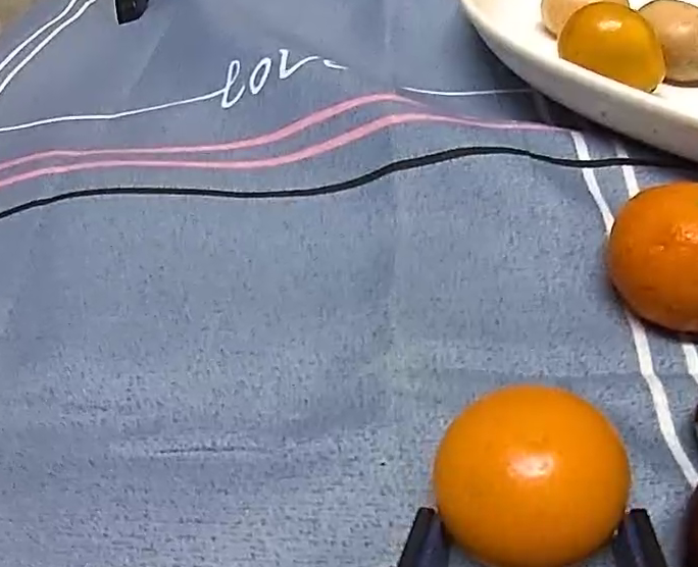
the orange at (x=532, y=478) observed depth: 9.7 cm
range to the spot at pixel (x=66, y=440): 15.3 cm
distant one of the spot at pixel (x=327, y=358), the spot at pixel (x=334, y=480): The spot at pixel (x=327, y=358)
measured depth of the worktop at (x=119, y=382): 16.3 cm
Euclidean distance the worktop at (x=119, y=382) to the orange at (x=532, y=478): 11.5 cm
